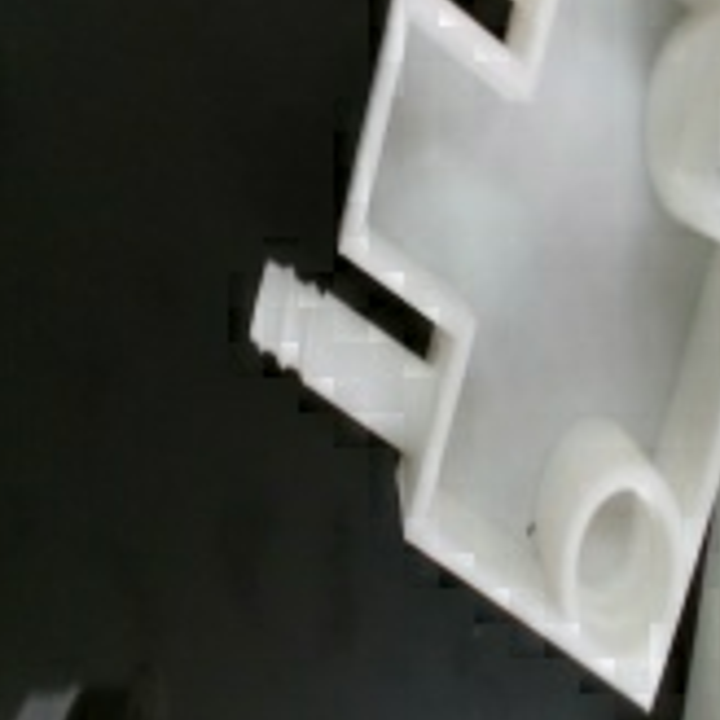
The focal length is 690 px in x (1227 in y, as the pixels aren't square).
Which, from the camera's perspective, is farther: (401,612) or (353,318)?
(401,612)

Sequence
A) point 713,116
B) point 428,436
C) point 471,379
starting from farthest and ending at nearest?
point 471,379 → point 428,436 → point 713,116

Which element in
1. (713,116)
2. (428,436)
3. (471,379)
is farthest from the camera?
(471,379)

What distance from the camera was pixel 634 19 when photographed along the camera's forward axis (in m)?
0.18

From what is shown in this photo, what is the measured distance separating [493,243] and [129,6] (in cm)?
10.0

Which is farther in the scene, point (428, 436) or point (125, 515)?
point (125, 515)

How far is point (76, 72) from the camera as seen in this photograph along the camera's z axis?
18.3 cm

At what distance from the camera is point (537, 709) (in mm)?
207

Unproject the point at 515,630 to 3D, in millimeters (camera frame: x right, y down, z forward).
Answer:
(47, 45, 204)

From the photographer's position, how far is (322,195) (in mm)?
188

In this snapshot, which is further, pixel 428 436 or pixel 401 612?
pixel 401 612

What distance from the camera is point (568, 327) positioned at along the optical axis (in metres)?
0.19

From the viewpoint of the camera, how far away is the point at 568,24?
18.2 cm

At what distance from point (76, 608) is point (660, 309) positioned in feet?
0.56

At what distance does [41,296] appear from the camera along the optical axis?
0.622ft

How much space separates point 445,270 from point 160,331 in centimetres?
7.8

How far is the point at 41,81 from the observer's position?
18.3cm

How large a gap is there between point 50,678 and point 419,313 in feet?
0.39

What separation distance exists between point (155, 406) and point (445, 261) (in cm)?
8.2

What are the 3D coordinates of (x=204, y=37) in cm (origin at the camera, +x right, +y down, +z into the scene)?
(-4.0, -4.7, 18.3)

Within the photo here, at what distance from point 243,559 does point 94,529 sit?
40mm

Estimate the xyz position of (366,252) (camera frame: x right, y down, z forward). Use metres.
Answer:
(0.002, -0.014, 0.161)

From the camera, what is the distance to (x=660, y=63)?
0.18 metres
